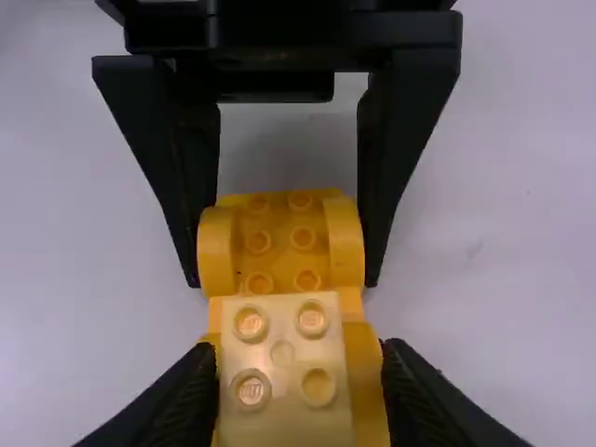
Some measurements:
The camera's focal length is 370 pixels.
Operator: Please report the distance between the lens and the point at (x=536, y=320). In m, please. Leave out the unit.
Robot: 0.136
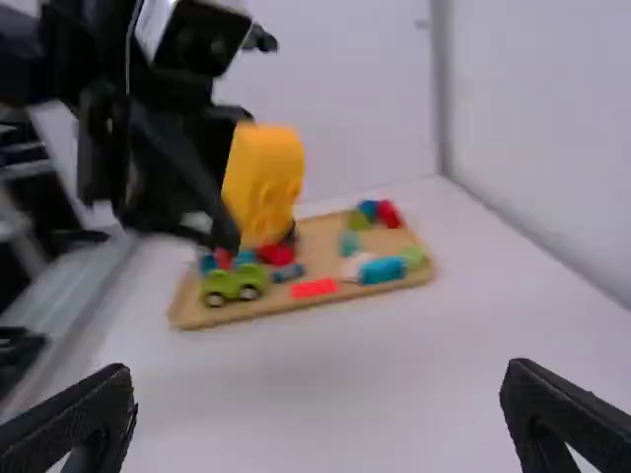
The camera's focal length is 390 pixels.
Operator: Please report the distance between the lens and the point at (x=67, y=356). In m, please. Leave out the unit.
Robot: 0.513
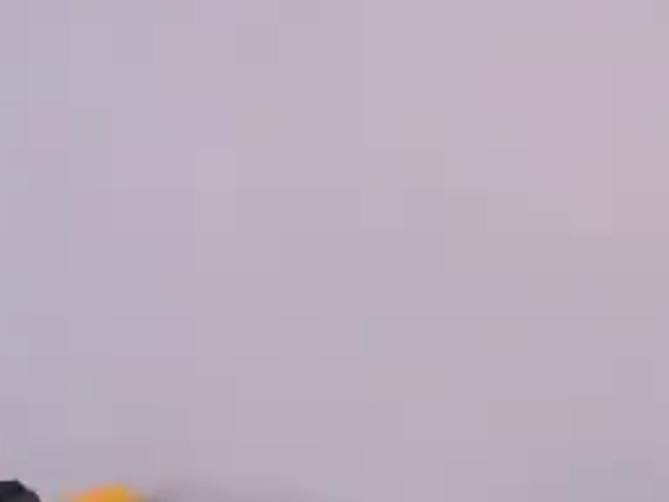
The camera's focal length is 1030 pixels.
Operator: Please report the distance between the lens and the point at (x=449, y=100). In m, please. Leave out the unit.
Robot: 0.326
